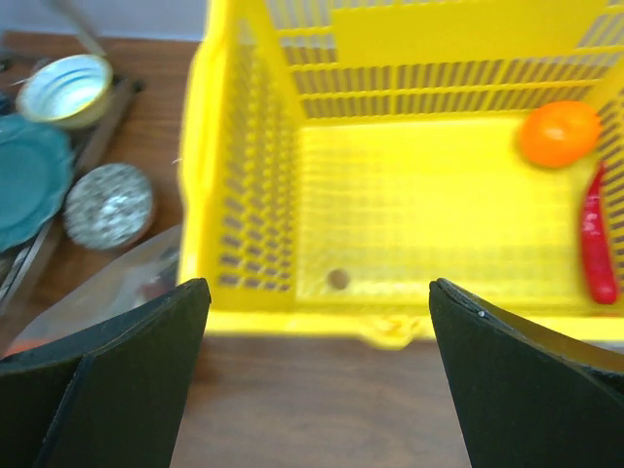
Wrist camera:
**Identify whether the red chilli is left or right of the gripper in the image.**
Right

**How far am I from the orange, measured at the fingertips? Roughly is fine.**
0.43 metres

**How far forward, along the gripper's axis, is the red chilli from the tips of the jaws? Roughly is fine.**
0.19 metres

